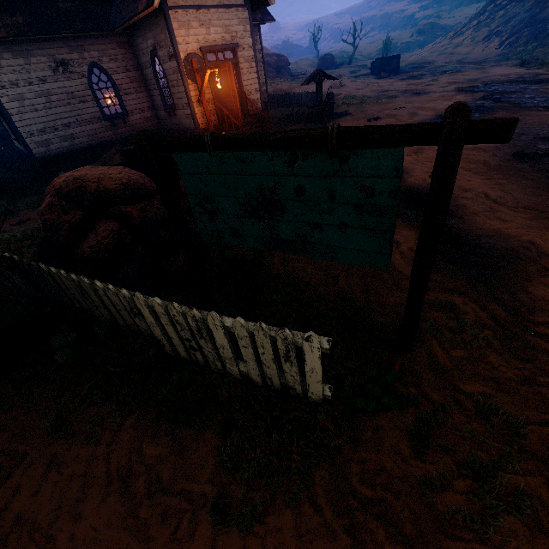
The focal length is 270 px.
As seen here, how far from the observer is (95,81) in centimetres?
1988

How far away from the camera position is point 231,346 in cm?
279

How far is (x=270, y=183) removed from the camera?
270 cm

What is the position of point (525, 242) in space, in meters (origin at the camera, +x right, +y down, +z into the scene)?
(3.97, -0.51, 4.34)

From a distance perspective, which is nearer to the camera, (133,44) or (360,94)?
(133,44)

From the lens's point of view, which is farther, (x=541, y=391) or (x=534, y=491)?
(x=541, y=391)

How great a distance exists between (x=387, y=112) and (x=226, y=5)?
8857 mm

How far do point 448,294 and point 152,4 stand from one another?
12442 mm

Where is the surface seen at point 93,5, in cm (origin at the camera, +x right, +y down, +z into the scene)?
(-778, -1158, 1182)

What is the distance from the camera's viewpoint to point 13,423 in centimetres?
307

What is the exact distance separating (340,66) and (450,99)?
144 ft

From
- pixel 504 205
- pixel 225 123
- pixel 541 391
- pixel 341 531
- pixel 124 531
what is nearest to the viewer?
pixel 341 531

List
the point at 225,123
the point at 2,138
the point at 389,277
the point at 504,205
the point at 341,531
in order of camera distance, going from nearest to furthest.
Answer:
1. the point at 341,531
2. the point at 389,277
3. the point at 504,205
4. the point at 225,123
5. the point at 2,138

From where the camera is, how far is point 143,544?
2.11 meters

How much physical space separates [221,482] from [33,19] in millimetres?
16723

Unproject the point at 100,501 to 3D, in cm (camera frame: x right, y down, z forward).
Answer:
(-150, 196, 237)

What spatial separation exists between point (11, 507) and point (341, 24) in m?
108

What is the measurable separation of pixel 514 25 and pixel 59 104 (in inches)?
1849

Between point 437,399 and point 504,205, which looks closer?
point 437,399

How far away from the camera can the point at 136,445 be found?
2701 mm

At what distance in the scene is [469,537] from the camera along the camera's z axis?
1.88 meters

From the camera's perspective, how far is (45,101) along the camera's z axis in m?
11.6

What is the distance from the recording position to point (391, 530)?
1953 millimetres
